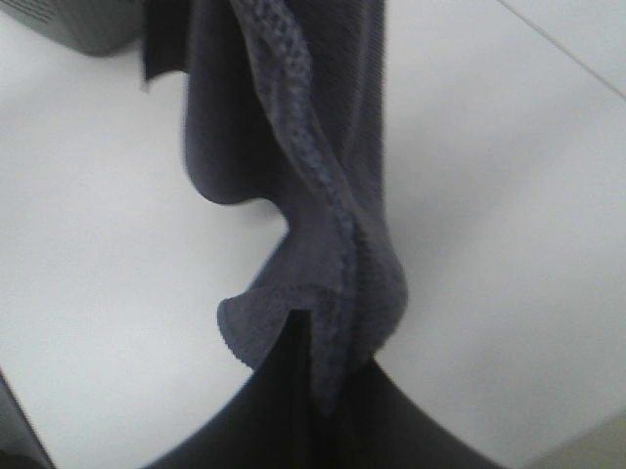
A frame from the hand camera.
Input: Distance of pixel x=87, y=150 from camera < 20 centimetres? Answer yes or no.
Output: no
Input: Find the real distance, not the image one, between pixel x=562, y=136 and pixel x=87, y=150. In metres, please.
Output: 0.437 metres
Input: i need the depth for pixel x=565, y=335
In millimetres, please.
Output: 403 millimetres
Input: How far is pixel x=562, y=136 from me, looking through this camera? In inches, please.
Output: 18.6 inches
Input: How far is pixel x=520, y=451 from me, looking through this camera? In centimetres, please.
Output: 36.9 centimetres
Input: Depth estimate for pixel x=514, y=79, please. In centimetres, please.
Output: 49.1 centimetres
